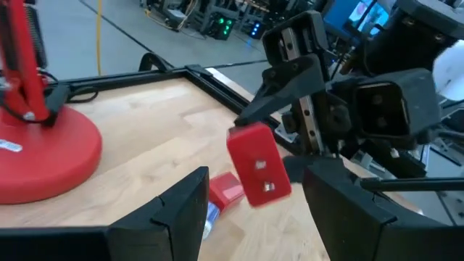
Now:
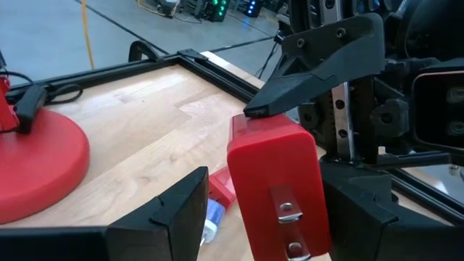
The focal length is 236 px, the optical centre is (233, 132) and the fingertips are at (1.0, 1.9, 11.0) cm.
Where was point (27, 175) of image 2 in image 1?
[47, 163]
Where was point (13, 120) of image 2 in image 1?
[45, 112]
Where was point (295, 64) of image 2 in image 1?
[271, 89]
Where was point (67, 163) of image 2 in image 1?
[82, 156]
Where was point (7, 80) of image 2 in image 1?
[46, 79]
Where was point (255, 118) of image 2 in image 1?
[240, 126]
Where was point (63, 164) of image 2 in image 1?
[79, 156]
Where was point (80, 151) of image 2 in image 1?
[94, 147]
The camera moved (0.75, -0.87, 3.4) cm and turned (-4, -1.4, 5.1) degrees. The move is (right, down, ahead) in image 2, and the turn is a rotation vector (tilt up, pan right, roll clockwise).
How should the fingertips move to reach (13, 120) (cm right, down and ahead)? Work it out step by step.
Same point in image 1: (45, 112)
Lens distortion: small
Without the rotation = (45, 112) rotated by (4, 1.4, -5.1) degrees = (51, 112)
Disparity in x = 51 - 13 = 38 px
Pixels from centre = 51 - 233 = -182 px
Depth = (focal length * move right - pixels from centre * move ahead) / disparity = (236 * 0.75 - (-182) * 3.4) / 38 = (177 - (-618.8)) / 38 = 795.8 / 38 = 20.9 cm
Right of the camera ~ -19.8 cm
Down from the camera ~ -1.1 cm
Offset = (right, down, depth) - fingertips = (-19.8, -1.1, 20.9) - (1.0, 1.9, 11.0) = (-20.8, -3.0, 9.9) cm
Between the fingers? no
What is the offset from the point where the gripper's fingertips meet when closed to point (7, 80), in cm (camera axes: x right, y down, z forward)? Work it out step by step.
Same point in image 1: (46, 79)
Lens distortion: small
Without the rotation = (46, 79) rotated by (4, 1.4, -5.1) degrees = (48, 79)
Disparity in x = 48 - 7 = 41 px
Pixels from centre = 48 - 233 = -185 px
Depth = (focal length * move right - pixels from centre * move ahead) / disparity = (236 * 0.75 - (-185) * 3.4) / 41 = (177 - (-629)) / 41 = 806 / 41 = 19.7 cm
Right of the camera ~ -19.2 cm
Down from the camera ~ -4.4 cm
Offset = (right, down, depth) - fingertips = (-19.2, -4.4, 19.7) - (1.0, 1.9, 11.0) = (-20.2, -6.3, 8.7) cm
Between the fingers? no
